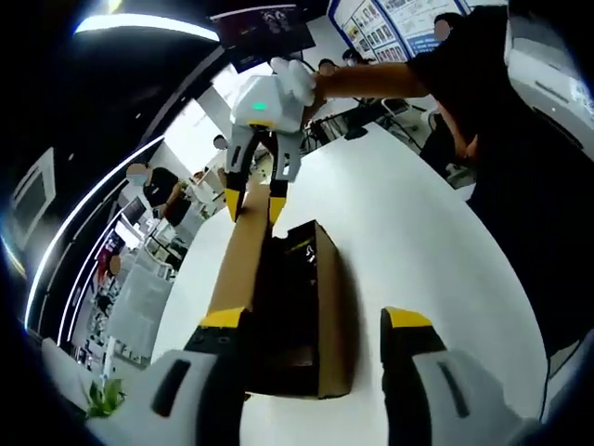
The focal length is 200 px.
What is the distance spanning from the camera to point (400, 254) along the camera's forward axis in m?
0.317

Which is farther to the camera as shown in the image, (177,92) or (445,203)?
(177,92)

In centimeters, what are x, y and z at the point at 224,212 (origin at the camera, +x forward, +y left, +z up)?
(102.0, 48.6, 8.1)

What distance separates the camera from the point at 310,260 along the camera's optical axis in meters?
0.335

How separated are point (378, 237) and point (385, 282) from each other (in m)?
0.101

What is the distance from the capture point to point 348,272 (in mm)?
351

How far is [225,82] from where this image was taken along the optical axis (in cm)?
378.7

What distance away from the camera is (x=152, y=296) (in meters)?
0.735

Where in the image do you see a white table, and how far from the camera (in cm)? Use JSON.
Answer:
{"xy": [418, 242], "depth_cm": 31.1}

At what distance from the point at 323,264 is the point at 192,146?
6119 mm

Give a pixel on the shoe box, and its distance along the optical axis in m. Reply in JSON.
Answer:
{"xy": [310, 316], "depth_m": 0.262}

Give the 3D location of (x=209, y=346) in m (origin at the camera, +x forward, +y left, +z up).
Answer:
(0.069, 0.047, -0.055)

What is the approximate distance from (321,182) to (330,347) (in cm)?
51.5

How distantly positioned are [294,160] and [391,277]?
0.774 ft

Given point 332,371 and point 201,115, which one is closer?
point 332,371

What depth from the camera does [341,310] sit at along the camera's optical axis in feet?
0.984

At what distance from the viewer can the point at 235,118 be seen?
6.12 inches

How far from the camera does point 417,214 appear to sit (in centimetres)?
35.0
